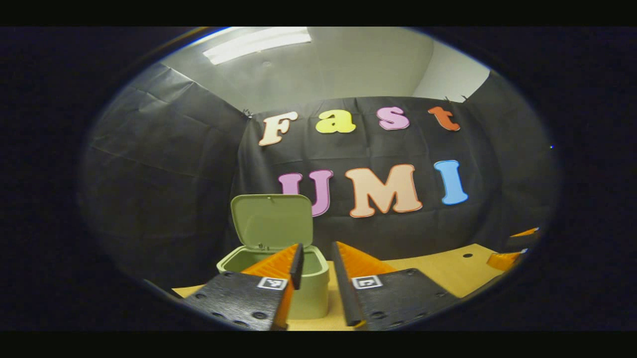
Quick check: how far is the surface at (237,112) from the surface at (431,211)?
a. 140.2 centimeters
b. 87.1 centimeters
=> a. 140.2 centimeters
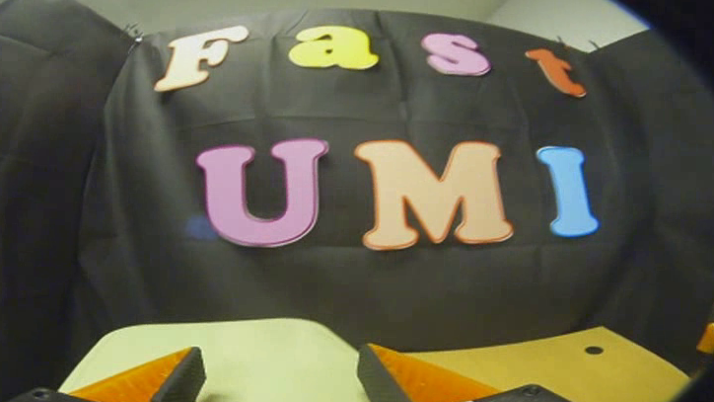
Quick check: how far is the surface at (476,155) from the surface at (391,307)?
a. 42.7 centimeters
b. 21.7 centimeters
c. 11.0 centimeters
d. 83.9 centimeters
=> a. 42.7 centimeters
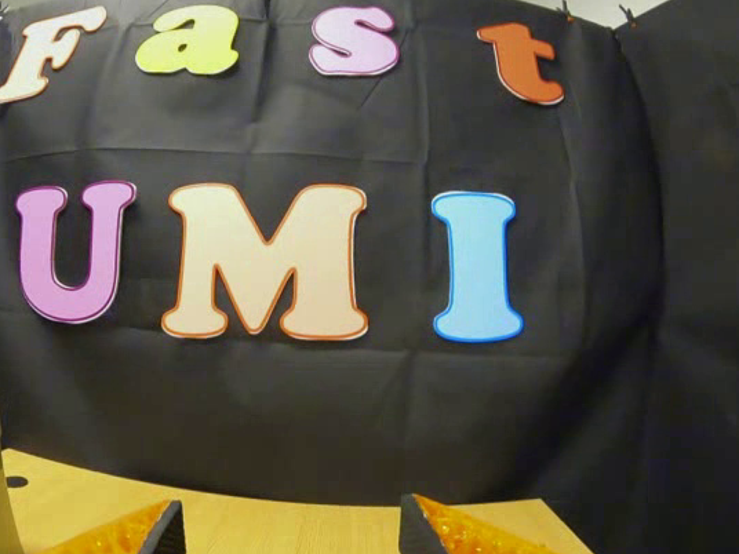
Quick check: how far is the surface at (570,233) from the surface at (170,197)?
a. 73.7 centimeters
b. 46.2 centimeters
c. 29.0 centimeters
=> a. 73.7 centimeters
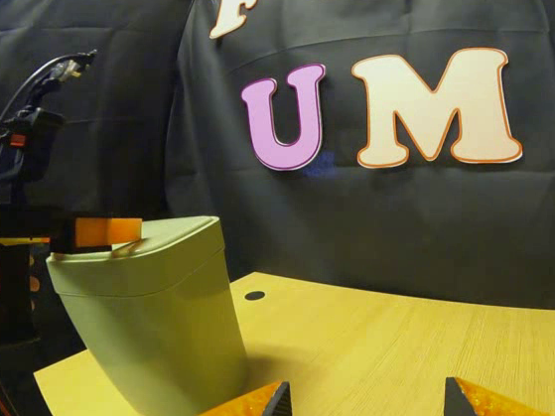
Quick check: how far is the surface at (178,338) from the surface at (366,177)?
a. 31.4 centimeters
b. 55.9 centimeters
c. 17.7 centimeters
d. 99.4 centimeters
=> b. 55.9 centimeters
